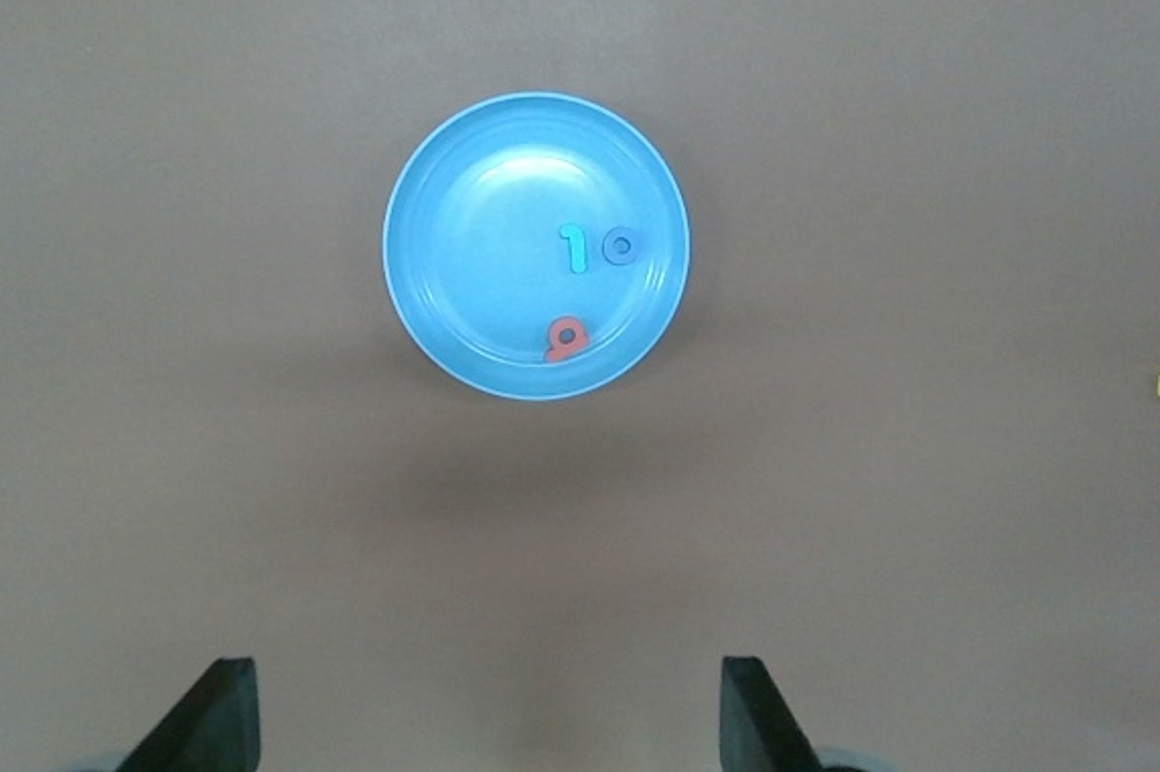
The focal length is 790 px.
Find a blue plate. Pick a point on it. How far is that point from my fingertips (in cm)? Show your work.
Where the fingertips would meet: at (492, 674), depth ≈ 16.4 cm
Blue plate: at (538, 225), depth ≈ 52.2 cm
Forward = object depth − fingertip depth = 52.2 − 16.4 = 35.8 cm
Right of the fingertips ≈ 0.8 cm
Down from the fingertips ≈ -16.3 cm
Total distance = √(forward² + right² + down²) = √(35.8² + 0.8² + (-16.3)²) = 39.3 cm
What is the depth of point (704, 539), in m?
0.59
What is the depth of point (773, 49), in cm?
50.1
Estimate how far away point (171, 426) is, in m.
0.56
